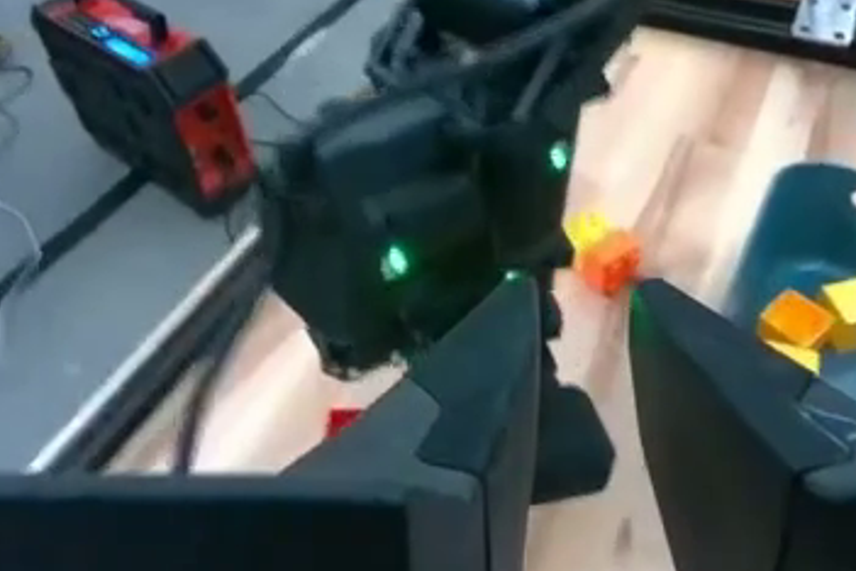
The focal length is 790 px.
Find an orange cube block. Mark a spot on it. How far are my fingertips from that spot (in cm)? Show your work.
Where the fingertips would meet: pixel (587, 309), depth: about 11.0 cm
Orange cube block: pixel (796, 323), depth: about 47.4 cm
Forward = object depth - fingertip depth = 47.4 - 11.0 = 36.4 cm
Right of the fingertips: about 15.9 cm
Down from the fingertips: about 7.2 cm
Distance = sqrt(forward^2 + right^2 + down^2) = sqrt(36.4^2 + 15.9^2 + 7.2^2) = 40.4 cm
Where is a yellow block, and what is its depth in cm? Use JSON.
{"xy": [852, 298], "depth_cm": 47.6}
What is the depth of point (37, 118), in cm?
209.5
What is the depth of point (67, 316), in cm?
160.0
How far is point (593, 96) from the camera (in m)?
0.28
